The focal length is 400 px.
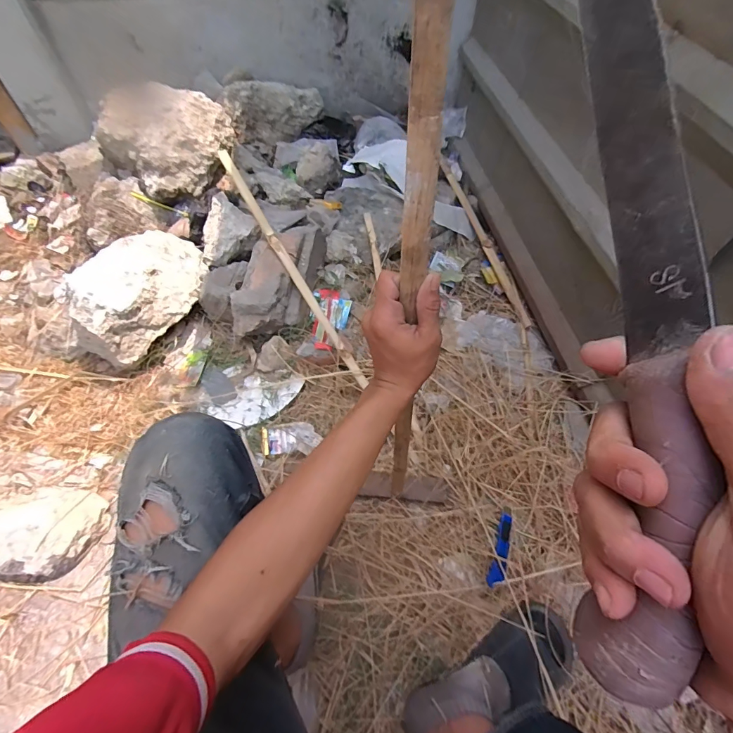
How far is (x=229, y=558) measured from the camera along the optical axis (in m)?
0.34

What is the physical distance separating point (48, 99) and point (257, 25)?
2.357 feet

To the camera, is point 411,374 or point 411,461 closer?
point 411,374

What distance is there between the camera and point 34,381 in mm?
982

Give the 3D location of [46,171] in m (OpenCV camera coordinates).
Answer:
(-1.075, -0.655, 1.336)

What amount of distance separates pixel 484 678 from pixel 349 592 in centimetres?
26.3

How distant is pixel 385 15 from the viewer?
1243 millimetres

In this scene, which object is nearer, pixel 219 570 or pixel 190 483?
pixel 219 570

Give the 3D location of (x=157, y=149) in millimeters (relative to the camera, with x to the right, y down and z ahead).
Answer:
(-559, -581, 1067)

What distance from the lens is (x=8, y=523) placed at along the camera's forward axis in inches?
30.01

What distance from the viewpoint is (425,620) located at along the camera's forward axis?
0.73 metres

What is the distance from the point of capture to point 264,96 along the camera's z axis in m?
1.34

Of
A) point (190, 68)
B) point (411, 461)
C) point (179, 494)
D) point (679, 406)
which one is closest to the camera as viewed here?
point (679, 406)

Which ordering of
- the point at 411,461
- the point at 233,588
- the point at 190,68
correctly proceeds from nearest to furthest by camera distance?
the point at 233,588 → the point at 411,461 → the point at 190,68

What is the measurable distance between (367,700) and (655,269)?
78.6 cm

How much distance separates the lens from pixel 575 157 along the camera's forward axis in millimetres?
868

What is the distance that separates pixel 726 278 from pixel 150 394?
115.7cm

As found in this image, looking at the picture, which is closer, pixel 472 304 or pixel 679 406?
pixel 679 406

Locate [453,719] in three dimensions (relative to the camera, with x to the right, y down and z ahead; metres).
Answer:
(0.126, 0.513, 0.578)

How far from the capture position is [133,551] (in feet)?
1.22

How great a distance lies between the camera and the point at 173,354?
41.81 inches

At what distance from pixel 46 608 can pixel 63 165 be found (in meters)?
1.30

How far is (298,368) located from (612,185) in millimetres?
882
